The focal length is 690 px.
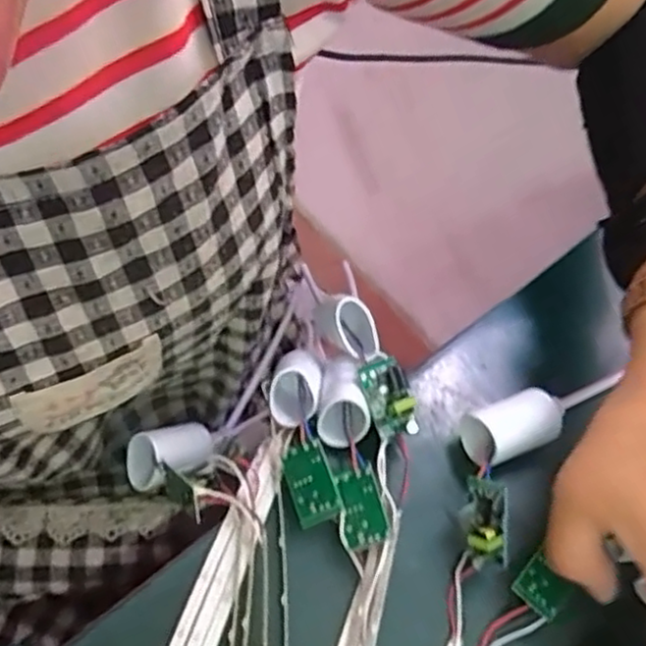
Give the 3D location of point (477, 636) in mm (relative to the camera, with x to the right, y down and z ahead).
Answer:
(69, 139, 308)

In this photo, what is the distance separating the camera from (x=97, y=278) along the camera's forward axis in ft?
0.821

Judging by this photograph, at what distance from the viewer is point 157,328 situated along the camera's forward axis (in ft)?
0.911

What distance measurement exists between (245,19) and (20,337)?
13.9cm

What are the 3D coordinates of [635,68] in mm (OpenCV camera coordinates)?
(152, -124, 337)

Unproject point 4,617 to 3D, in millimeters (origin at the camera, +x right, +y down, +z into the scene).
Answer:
(-187, 173, 408)

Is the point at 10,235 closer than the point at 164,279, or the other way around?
the point at 10,235

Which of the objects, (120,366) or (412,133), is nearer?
(120,366)

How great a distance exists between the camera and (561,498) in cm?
29.3

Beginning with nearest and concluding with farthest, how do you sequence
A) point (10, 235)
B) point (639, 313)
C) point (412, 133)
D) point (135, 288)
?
point (10, 235) → point (135, 288) → point (639, 313) → point (412, 133)

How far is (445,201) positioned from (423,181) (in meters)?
0.046

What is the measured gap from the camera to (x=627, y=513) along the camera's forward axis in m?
0.269

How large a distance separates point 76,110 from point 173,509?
25.1 cm

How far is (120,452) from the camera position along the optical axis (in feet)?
1.362

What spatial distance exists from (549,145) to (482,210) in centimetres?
16.1

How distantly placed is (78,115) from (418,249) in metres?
0.818

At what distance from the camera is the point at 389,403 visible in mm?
334

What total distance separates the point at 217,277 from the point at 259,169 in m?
0.047

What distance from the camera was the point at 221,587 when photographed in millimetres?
312

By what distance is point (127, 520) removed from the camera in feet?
1.308

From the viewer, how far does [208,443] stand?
0.394 metres

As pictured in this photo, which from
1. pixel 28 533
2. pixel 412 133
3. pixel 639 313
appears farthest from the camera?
pixel 412 133

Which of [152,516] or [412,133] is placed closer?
[152,516]
